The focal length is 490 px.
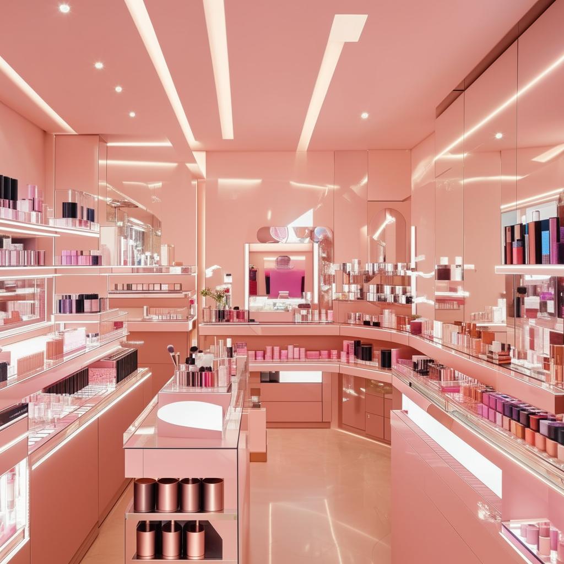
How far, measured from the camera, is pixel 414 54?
356 cm

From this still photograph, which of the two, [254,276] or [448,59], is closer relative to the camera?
[448,59]

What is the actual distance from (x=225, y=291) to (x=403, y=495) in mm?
3903

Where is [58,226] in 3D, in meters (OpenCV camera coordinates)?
(-1.60, -0.40, 3.49)

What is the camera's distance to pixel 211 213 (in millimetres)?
6422

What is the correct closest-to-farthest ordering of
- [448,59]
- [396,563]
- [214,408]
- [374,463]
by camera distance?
1. [214,408]
2. [396,563]
3. [448,59]
4. [374,463]

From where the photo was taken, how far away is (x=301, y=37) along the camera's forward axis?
335 centimetres

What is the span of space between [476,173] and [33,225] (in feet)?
11.0

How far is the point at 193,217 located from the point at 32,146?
2.03m

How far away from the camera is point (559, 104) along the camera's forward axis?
2.72m

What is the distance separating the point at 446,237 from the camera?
15.5 feet

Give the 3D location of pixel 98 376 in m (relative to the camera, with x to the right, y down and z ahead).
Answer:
(-1.54, 0.79, 4.10)

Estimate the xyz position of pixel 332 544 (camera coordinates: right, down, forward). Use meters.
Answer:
(0.35, 1.85, 3.43)

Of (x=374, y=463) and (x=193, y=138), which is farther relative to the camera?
(x=193, y=138)

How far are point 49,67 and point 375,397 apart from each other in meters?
4.61

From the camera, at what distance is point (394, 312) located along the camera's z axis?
5672mm

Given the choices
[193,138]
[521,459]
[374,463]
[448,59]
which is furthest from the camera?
[193,138]

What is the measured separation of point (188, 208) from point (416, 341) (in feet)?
11.6

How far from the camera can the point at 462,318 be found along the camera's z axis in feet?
13.9

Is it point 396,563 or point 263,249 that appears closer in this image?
point 396,563

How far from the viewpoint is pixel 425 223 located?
18.7ft

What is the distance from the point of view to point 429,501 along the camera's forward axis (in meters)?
2.61

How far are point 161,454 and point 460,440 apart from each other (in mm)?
1647
